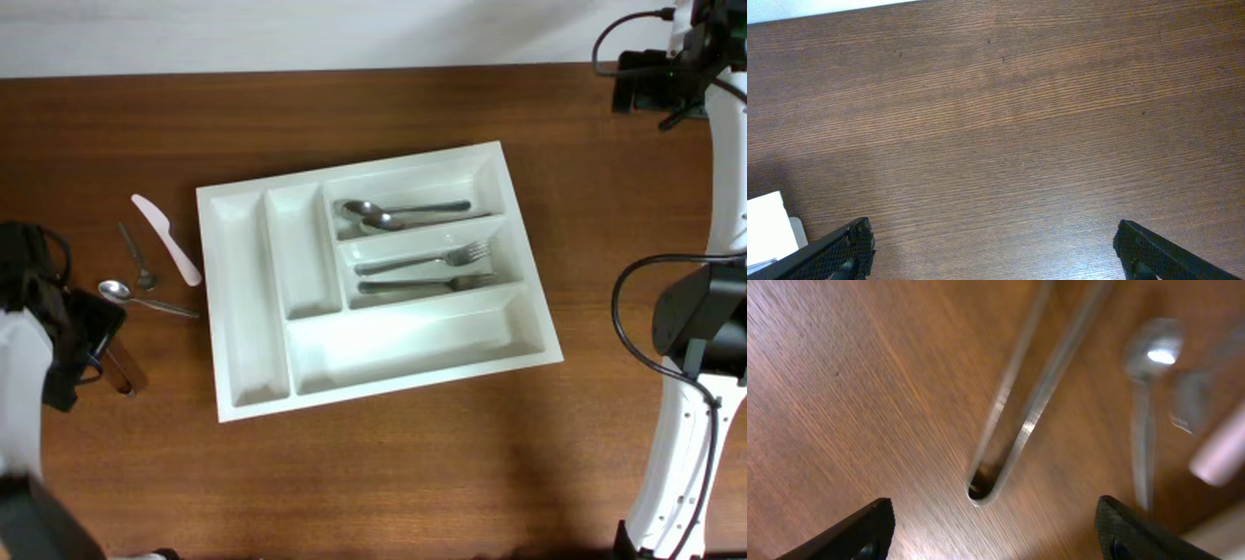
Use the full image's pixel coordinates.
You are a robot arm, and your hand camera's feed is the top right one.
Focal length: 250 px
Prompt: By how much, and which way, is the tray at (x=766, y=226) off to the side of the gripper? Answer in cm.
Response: 22.1 centimeters left

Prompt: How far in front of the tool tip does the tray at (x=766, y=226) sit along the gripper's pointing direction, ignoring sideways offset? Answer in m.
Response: 0.112 meters

